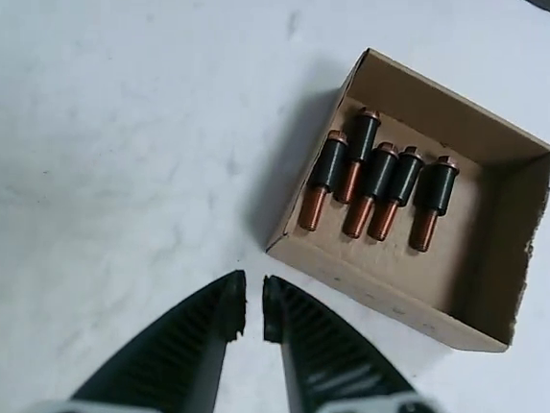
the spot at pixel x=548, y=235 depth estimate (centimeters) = 34
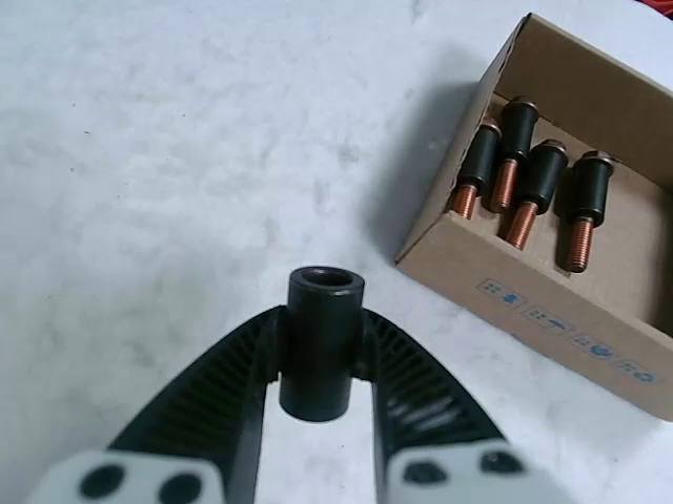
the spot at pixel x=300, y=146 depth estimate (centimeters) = 25
